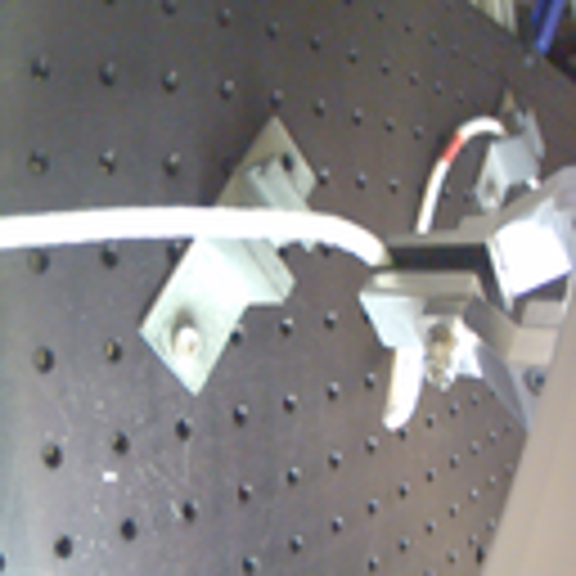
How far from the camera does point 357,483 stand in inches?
8.49

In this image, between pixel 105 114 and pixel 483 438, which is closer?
pixel 105 114

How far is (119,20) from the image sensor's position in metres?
0.155

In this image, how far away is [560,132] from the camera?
390 millimetres

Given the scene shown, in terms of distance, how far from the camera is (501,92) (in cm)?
31.9

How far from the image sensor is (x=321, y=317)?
0.206 m

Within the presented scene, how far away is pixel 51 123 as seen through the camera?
141 millimetres

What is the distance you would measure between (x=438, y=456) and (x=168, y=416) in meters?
0.163

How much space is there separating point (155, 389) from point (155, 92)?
0.264 ft

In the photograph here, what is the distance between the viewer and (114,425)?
151mm

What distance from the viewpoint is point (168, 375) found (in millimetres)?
163

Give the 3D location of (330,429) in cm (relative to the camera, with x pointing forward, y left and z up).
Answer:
(20.7, -2.1, -4.8)

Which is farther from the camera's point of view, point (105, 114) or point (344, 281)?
point (344, 281)

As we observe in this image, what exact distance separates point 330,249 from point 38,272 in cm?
12.4

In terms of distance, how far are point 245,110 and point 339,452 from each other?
0.120m

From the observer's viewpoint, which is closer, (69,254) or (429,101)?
(69,254)

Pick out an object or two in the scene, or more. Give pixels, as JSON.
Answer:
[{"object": "cable", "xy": [159, 222]}]

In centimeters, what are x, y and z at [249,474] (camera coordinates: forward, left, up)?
(18.1, 1.4, -5.6)
